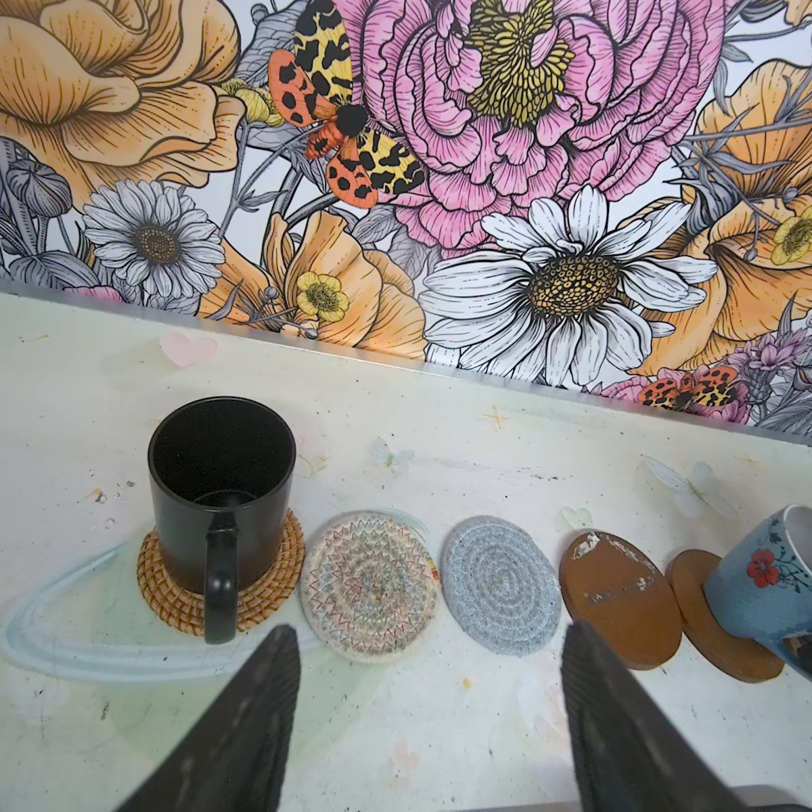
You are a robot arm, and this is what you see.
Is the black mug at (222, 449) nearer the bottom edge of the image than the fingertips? Nope.
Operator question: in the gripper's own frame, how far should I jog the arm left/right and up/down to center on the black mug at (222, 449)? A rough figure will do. The sideways and vertical offset from the gripper's axis to the black mug at (222, 449) is 14 cm left and 9 cm down.
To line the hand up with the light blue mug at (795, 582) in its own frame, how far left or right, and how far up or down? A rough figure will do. Aligning the claw with the light blue mug at (795, 582) in the gripper's own frame takes 27 cm right and 18 cm down.
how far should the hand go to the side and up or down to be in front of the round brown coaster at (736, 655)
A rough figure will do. The end effector points straight at the round brown coaster at (736, 655) after shifting 26 cm right and 27 cm down.
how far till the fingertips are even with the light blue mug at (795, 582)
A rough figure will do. The axial distance from the jaws to the light blue mug at (795, 582) is 18 cm.
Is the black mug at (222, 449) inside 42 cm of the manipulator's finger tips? Yep.
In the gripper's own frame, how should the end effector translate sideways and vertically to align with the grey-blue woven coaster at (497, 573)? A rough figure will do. To center the grey-blue woven coaster at (497, 573) on the tool axis, the gripper moves 6 cm right and 21 cm down.
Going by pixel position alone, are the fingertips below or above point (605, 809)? The fingertips appear above point (605, 809) in the picture.
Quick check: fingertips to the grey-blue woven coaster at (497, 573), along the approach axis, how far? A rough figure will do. In the gripper's forward direction, the gap from the tips to the grey-blue woven coaster at (497, 573) measures 21 cm.
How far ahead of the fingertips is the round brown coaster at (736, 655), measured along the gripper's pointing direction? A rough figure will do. The gripper's remaining advance to be level with the round brown coaster at (736, 655) is 19 cm.
